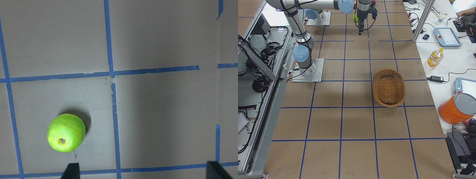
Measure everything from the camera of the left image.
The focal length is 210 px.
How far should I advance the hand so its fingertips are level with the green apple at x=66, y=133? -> 10.1 in
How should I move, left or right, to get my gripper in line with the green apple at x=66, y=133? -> Left
